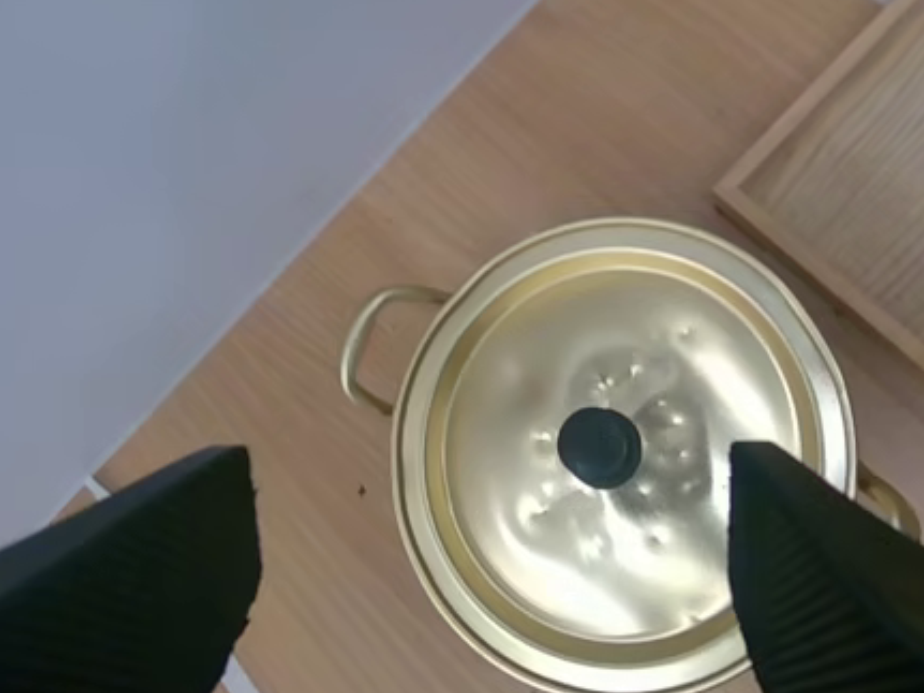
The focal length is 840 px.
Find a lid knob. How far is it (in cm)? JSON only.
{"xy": [599, 440], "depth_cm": 27.7}
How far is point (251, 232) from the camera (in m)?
0.404
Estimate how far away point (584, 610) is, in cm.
29.6
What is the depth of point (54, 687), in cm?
7.4
